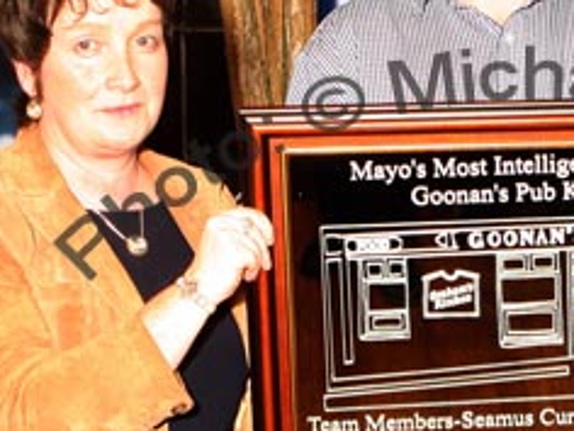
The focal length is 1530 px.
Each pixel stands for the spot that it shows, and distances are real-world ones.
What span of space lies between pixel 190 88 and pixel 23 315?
2.88m

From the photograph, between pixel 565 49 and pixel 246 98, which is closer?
pixel 565 49

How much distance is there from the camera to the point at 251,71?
15.4 ft

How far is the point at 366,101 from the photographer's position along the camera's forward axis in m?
2.47

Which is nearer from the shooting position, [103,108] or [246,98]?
[103,108]

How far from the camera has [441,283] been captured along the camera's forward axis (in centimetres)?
219

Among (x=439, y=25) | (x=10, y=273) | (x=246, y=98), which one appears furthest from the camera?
(x=246, y=98)

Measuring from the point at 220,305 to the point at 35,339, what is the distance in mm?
270

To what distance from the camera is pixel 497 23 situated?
2486 mm

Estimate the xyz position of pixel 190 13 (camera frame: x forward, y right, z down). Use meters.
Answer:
(4.86, -0.30, -0.63)

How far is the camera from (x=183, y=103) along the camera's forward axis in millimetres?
4883

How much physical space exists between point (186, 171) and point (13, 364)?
46 cm

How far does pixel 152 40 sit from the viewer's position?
2.17 metres

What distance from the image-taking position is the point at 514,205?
2.18m

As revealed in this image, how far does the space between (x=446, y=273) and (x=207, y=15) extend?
278 cm

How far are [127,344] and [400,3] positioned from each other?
32.7 inches

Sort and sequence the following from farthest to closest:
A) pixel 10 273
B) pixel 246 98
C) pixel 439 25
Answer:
1. pixel 246 98
2. pixel 439 25
3. pixel 10 273

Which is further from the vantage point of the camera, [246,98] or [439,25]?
[246,98]

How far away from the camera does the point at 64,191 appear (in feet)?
7.11

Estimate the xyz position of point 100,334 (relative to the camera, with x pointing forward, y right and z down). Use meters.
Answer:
(2.06, -0.24, 0.16)

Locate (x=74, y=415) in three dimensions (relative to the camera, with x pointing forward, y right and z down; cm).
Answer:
(199, -27, 25)

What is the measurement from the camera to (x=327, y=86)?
8.18 feet

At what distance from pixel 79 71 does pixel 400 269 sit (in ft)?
1.72
